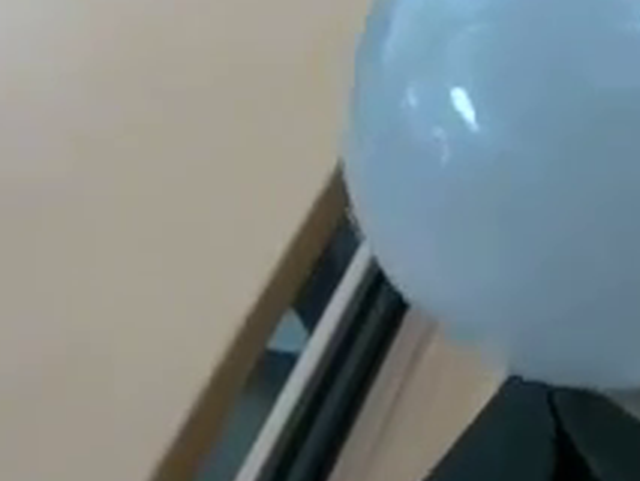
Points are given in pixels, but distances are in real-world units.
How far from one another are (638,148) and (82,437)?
41.3 cm

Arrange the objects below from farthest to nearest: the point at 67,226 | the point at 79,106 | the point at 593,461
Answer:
the point at 79,106 > the point at 67,226 > the point at 593,461

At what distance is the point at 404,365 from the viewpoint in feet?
1.428

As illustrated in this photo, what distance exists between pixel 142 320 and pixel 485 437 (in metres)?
0.429

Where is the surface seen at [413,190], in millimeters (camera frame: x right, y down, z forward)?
(9, -5, 89)

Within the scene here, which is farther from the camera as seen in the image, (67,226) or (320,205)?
(67,226)

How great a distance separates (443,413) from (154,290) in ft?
0.585

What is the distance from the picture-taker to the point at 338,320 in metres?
0.453

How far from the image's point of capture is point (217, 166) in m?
0.574

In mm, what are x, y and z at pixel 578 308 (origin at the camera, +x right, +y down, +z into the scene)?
(24, 6, 86)

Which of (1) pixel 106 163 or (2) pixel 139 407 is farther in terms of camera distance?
(1) pixel 106 163

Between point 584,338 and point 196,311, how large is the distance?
0.418 metres

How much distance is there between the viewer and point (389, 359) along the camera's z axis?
1.446 ft

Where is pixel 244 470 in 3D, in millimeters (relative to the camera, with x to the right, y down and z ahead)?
(-30, 96, 413)

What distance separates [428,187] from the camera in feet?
0.289

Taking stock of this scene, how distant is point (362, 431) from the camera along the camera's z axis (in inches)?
16.42

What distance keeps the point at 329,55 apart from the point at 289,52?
0.030 metres

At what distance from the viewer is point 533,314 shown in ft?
0.287

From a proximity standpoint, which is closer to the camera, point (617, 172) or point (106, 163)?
point (617, 172)

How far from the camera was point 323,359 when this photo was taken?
0.435 meters

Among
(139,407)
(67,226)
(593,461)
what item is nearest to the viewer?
(593,461)

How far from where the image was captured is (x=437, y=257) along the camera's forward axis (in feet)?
0.294

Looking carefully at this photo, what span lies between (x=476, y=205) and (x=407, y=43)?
0.017 metres
